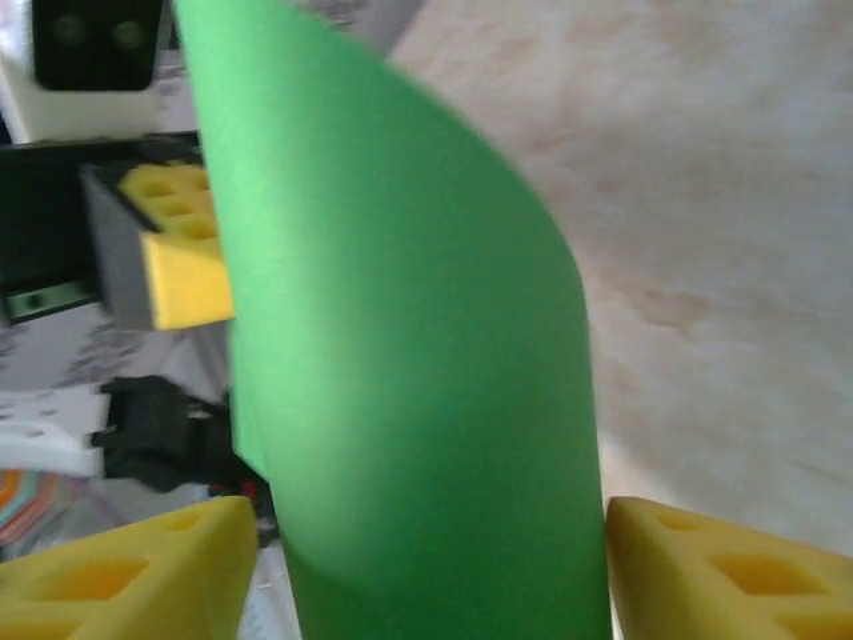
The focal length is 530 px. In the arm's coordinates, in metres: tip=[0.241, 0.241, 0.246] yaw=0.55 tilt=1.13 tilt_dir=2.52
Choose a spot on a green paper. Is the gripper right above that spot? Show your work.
Green paper: at (413, 379)
Where the gripper would land: (430, 523)
Error right in the picture ≈ 0.022 m, after correcting for the viewing angle (in raw pixels, the point is left of the landing spot)
Error up in the picture ≈ 0.011 m
Picture right, in the arm's axes = (cos(yaw), sin(yaw)) = (cos(0.55), sin(0.55)) = (0.853, 0.523)
Picture up, in the arm's axes = (-sin(yaw), cos(yaw)) = (-0.523, 0.853)
Move = error right × picture right + error up × picture up = 0.022 × (0.853, 0.523) + 0.011 × (-0.523, 0.853) = (0.013, 0.021) m
Target = tip + move = (0.241, 0.241) + (0.013, 0.021) = (0.254, 0.262) m
Distance to move = √(0.013² + 0.021²) = 0.025 m
Lined up (within 0.02 m)? 0.025 ≥ 0.02, so no
